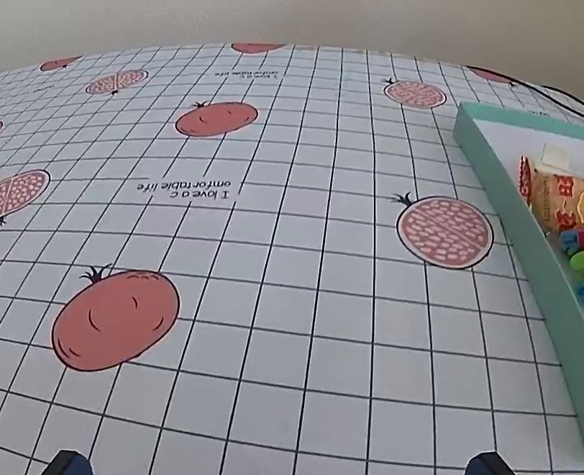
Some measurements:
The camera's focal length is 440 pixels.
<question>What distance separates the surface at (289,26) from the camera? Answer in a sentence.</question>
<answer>Along the camera's viewing axis, the surface at (289,26) is 58.1 centimeters out.</answer>
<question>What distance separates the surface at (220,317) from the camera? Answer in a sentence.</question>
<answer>Along the camera's viewing axis, the surface at (220,317) is 21.3 centimeters out.</answer>
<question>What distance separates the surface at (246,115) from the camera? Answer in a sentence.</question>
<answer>Along the camera's viewing axis, the surface at (246,115) is 37.6 centimeters out.</answer>
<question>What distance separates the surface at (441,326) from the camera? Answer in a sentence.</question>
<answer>Along the camera's viewing axis, the surface at (441,326) is 21.0 centimeters out.</answer>
